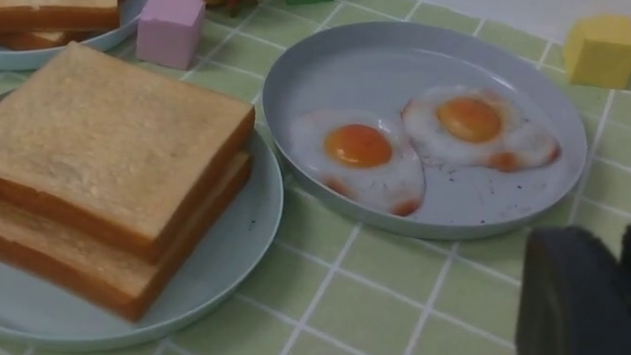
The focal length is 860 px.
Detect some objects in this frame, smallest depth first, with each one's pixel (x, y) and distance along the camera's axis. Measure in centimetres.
1. fried egg: [364, 157], 47.7 cm
2. fried egg: [450, 127], 50.7 cm
3. gray plate: [376, 67], 56.0 cm

